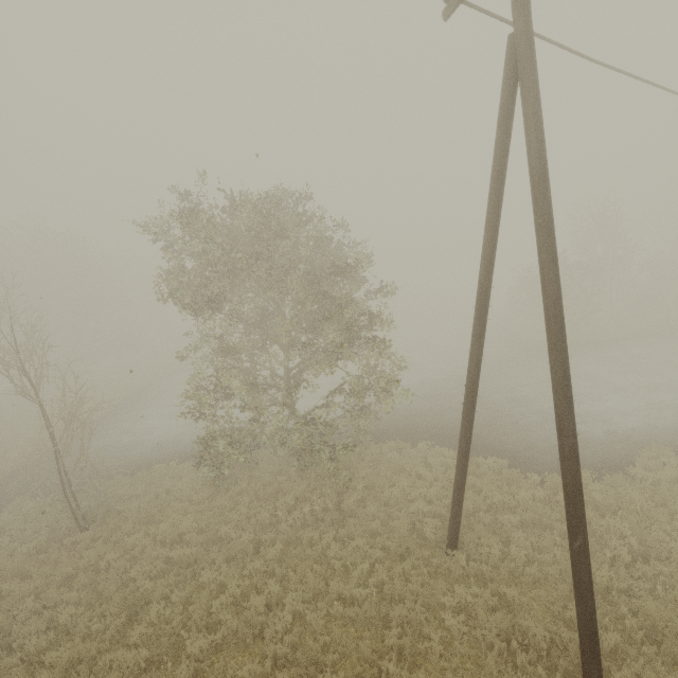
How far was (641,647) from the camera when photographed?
6516 mm

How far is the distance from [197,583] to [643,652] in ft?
34.3

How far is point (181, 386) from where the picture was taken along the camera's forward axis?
106ft

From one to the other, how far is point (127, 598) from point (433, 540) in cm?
833

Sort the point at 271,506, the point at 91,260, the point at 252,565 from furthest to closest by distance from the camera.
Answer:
the point at 91,260
the point at 271,506
the point at 252,565

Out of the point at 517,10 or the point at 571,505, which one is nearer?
the point at 517,10

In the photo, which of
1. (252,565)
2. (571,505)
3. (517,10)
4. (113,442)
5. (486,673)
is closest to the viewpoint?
(517,10)

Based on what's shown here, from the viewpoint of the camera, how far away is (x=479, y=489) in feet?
38.3

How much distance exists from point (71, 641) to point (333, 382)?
19.3 meters

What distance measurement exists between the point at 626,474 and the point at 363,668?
413 inches

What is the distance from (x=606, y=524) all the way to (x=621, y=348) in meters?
19.2

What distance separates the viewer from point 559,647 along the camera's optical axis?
258 inches

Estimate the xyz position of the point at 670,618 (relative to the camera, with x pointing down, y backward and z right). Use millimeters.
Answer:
(5668, -6883, 6721)

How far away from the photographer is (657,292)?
31.7 meters

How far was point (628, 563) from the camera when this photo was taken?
832 centimetres

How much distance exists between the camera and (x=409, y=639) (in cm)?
692

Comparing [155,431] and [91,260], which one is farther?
[91,260]

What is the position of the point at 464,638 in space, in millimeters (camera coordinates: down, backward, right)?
(6242, -7070, 2618)

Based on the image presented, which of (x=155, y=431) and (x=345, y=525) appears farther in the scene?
(x=155, y=431)

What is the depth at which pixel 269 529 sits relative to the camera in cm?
1116

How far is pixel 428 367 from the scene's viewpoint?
26.0 meters
